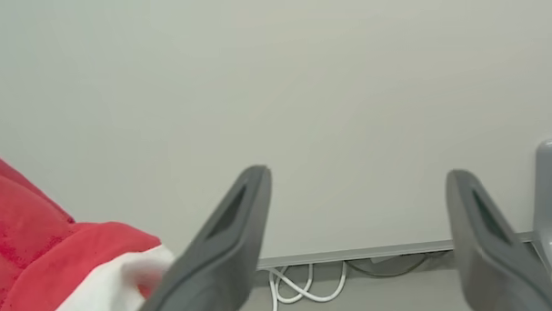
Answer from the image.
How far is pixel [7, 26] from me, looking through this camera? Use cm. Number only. 63.6
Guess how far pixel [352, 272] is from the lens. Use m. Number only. 0.779
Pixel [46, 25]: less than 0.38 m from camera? no
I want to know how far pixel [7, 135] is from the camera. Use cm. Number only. 72.0
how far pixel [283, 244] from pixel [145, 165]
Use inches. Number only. 9.4
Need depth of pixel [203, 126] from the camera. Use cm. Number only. 65.1
